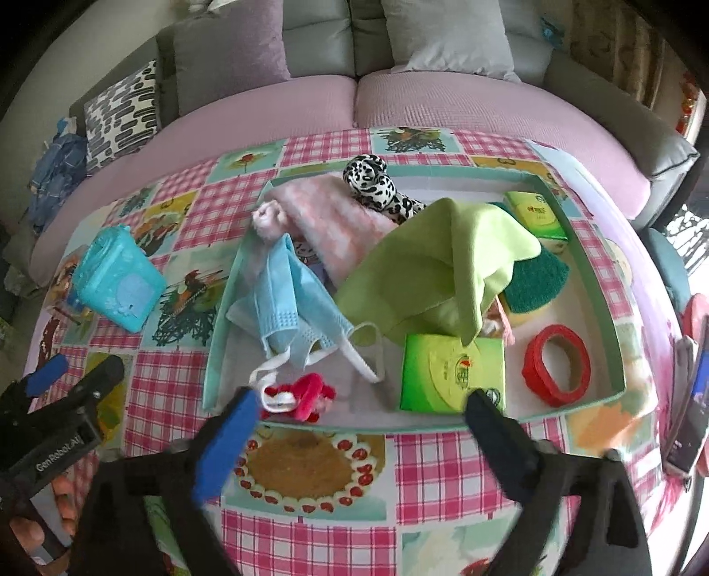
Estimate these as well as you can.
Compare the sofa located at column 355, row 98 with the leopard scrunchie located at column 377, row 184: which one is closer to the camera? The leopard scrunchie.
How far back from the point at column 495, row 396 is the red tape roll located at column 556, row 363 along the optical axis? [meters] Approx. 0.022 metres.
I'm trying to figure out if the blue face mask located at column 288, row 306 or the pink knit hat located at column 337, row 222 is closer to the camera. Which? The blue face mask.
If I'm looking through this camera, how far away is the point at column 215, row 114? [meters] Approx. 0.502 metres.
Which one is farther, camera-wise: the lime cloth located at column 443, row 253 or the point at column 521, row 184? The point at column 521, row 184.
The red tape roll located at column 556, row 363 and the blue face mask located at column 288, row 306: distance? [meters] Approx. 0.187 metres.
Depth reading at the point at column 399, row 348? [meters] Approx. 0.181 metres.
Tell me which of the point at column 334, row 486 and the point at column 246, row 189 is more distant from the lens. The point at column 246, row 189.
